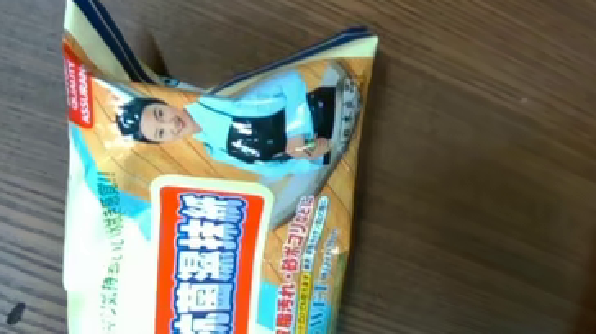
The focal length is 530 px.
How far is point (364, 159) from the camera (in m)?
0.265
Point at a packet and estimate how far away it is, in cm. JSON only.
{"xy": [212, 171], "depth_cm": 20.8}
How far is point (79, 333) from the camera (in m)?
0.235
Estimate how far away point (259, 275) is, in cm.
24.6
